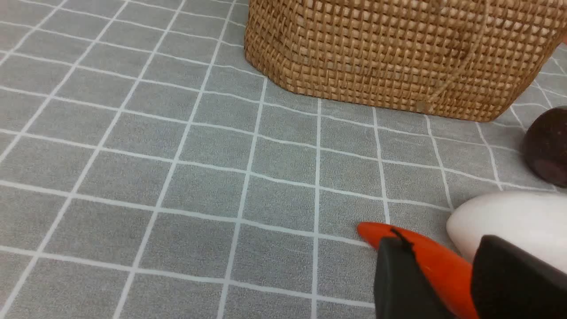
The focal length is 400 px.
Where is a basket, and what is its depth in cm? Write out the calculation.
Location: (441, 58)
Opposite edges: (247, 60), (546, 60)
Span in pixels = 546 - 247 = 299 px
Real span: about 24.0 cm
Distance = focal length * real span / span in pixels = 400 * 24.0 / 299 = 32.1 cm
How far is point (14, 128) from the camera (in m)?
0.246
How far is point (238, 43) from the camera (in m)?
0.365
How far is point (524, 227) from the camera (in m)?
0.224
